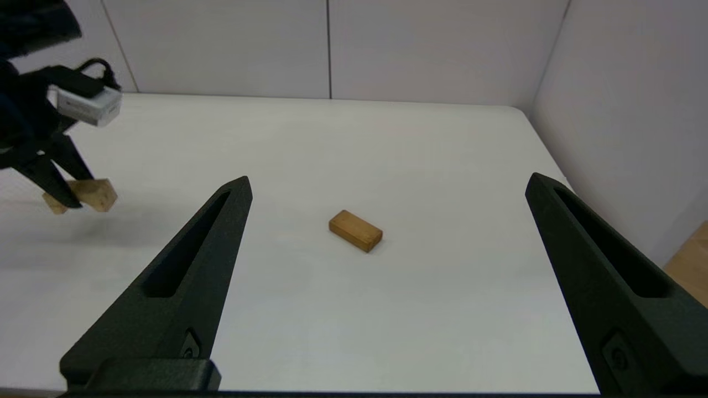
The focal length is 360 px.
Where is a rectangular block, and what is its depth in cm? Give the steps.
Location: (350, 227)
Endpoints: (333, 218), (377, 243)
Apparent size = √((377 − 333)² + (243 − 218)²) = 51 px
True size ≈ 6.3 cm
Distance = focal length × true size / apparent size = 360 × 6.3 / 51 = 44.5 cm
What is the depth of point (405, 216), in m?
0.465
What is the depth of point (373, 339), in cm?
33.3
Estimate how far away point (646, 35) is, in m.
0.418
